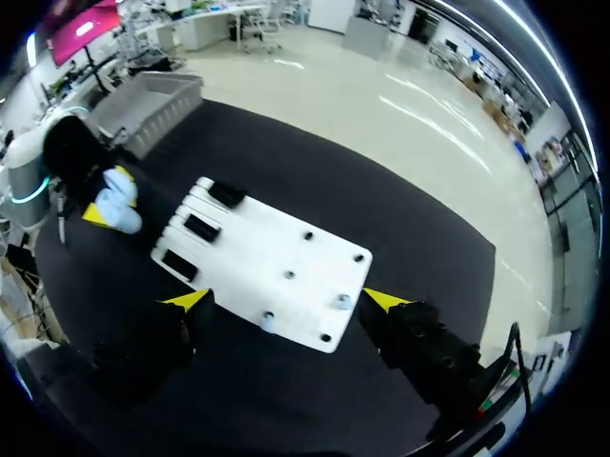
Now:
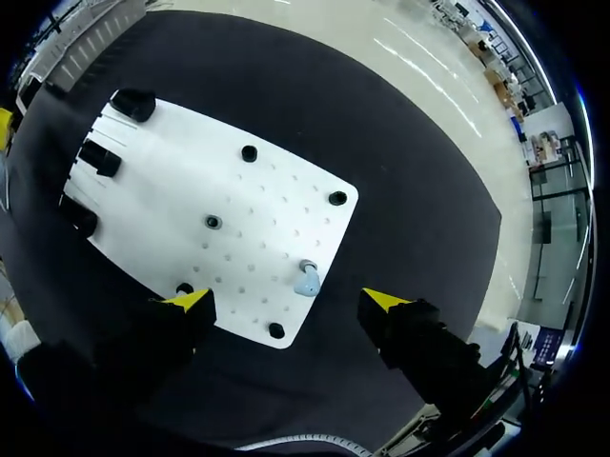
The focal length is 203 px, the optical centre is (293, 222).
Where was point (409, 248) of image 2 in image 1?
[409, 284]
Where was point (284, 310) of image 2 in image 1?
[331, 326]
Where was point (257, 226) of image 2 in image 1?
[315, 276]
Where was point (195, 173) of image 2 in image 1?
[276, 246]
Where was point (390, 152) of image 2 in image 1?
[391, 224]
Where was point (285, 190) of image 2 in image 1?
[329, 255]
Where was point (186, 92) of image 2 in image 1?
[259, 190]
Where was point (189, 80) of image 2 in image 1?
[259, 180]
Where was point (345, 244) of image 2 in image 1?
[366, 284]
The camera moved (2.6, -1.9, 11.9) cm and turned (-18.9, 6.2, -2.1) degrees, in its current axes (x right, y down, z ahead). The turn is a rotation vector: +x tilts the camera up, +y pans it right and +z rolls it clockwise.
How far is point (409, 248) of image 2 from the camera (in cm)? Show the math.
In image 1: (409, 284)
Lens distortion: too large to triangulate
Depth ≈ 18.9 cm
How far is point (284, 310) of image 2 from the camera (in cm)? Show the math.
In image 1: (331, 326)
Lens distortion: too large to triangulate
Depth ≈ 15.6 cm
